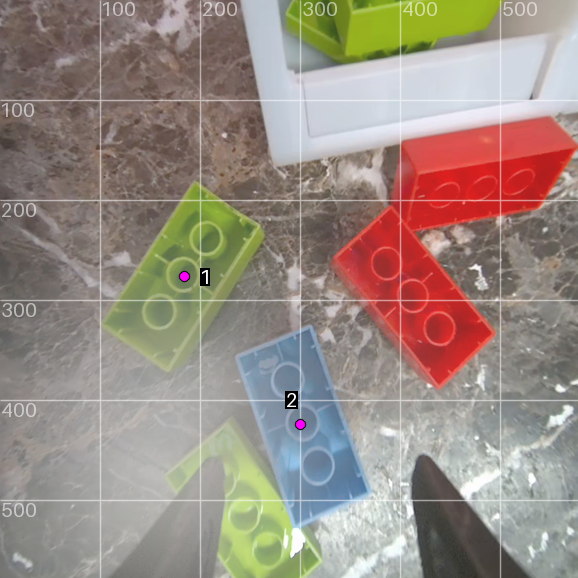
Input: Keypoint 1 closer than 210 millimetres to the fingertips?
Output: Yep.
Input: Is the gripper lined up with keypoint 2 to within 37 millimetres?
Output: Yep.
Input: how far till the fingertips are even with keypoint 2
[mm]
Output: 33
